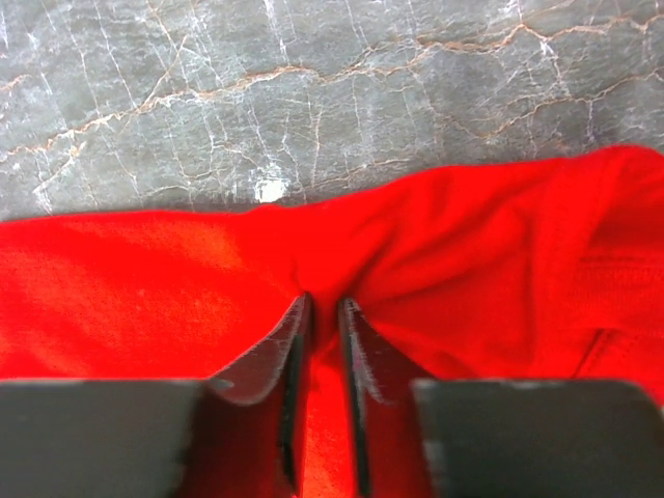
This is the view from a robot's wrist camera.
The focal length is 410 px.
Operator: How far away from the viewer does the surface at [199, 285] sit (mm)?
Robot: 160
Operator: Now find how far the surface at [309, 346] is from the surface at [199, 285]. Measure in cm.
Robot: 5.1
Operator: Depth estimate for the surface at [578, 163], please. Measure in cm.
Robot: 12.3
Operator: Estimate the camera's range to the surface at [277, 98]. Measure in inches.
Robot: 5.6
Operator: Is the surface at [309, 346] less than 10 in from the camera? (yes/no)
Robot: Yes.
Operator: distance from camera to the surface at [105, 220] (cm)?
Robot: 16.4
